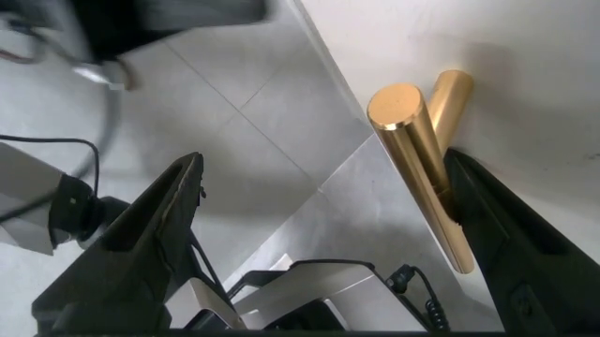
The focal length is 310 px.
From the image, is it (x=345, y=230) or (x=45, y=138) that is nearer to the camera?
(x=45, y=138)

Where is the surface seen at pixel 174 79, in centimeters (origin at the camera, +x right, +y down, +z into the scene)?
(-21.9, -15.6, 53.5)

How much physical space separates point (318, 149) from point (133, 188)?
1.419 ft

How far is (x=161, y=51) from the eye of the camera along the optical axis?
0.50 metres

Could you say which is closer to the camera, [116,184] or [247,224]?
[116,184]

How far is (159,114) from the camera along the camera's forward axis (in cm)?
56.0

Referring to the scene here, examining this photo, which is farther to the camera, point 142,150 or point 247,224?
point 247,224

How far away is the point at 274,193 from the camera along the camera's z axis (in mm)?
814

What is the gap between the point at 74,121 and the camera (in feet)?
1.66

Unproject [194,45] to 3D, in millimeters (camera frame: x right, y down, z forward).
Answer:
(-180, -209, 519)

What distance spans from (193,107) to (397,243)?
0.54m

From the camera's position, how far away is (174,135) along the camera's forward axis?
596mm

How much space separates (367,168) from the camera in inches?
33.59

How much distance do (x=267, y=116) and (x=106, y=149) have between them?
31.4 centimetres

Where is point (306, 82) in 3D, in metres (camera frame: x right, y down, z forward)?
(0.013, -0.184, 0.663)

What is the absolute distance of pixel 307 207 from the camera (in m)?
0.90

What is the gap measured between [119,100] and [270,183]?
0.39m

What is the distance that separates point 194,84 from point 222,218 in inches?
14.37

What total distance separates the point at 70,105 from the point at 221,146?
26.9 centimetres

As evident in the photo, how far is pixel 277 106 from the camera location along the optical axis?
66.4 cm

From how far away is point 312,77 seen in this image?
0.66 meters
